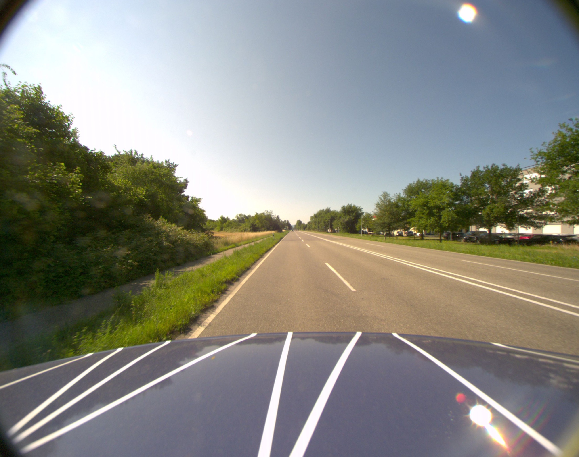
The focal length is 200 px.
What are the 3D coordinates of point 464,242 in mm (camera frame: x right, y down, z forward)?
(28199, 1825, 32948)

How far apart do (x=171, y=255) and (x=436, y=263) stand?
1258cm

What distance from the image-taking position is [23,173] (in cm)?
532

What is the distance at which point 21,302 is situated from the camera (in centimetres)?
456

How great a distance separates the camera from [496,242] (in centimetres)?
2800

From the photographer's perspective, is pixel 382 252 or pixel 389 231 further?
pixel 389 231

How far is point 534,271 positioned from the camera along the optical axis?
8350 millimetres

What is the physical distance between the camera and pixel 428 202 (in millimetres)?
27838

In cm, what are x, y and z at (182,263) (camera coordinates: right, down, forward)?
(-552, 167, 1036)

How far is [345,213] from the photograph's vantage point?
71579 mm

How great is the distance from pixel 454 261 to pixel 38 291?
617 inches

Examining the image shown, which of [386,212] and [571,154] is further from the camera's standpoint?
[386,212]

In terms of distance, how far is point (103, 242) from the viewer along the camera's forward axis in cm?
862

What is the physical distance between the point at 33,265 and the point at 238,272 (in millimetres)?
5073

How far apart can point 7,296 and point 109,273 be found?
6.76ft

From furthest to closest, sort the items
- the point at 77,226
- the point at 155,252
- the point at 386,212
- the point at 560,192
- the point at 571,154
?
the point at 386,212 > the point at 571,154 > the point at 560,192 > the point at 77,226 > the point at 155,252

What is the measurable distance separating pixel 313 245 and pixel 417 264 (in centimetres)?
1143

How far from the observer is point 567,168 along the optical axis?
48.3 ft

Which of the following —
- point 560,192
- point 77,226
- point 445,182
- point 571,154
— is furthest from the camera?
point 445,182

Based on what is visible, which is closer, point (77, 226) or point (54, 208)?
point (54, 208)

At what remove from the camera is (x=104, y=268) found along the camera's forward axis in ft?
20.4

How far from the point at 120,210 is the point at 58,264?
599cm

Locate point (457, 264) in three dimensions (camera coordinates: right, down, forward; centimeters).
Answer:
(780, 159, 953)
